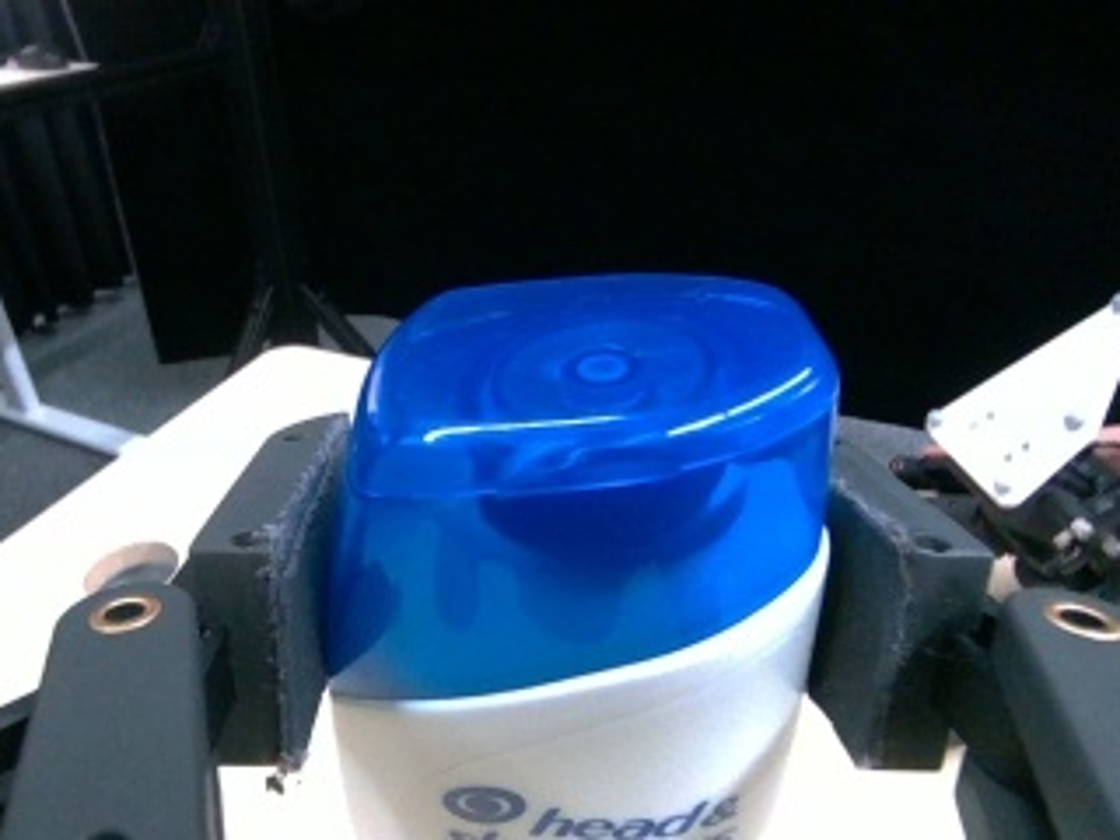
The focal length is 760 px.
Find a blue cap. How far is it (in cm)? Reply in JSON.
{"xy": [593, 439], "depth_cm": 6.8}
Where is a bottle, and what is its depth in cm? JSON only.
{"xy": [579, 565], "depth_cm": 7.0}
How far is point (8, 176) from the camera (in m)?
1.925
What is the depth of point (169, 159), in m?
1.415
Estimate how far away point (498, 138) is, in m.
1.298
